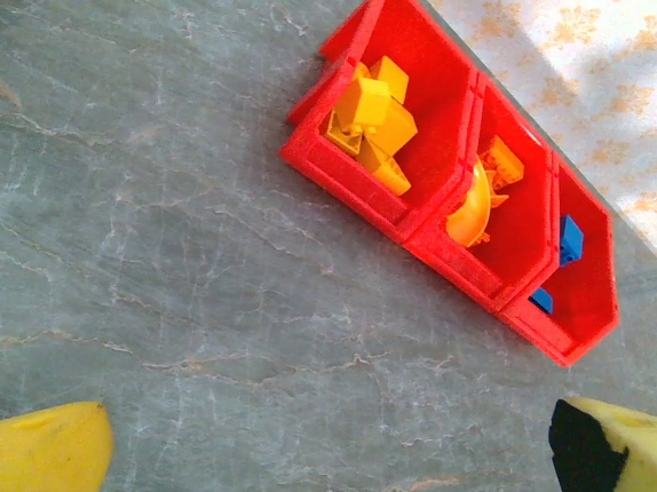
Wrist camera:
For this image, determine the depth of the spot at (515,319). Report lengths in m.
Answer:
~0.408 m.
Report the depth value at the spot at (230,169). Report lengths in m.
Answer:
~0.310 m.
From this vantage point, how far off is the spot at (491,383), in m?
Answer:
~0.416 m.
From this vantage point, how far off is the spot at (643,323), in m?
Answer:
~0.685 m.
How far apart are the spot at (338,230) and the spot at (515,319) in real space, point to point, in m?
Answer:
~0.188 m.
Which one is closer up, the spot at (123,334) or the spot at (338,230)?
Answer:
The spot at (123,334).
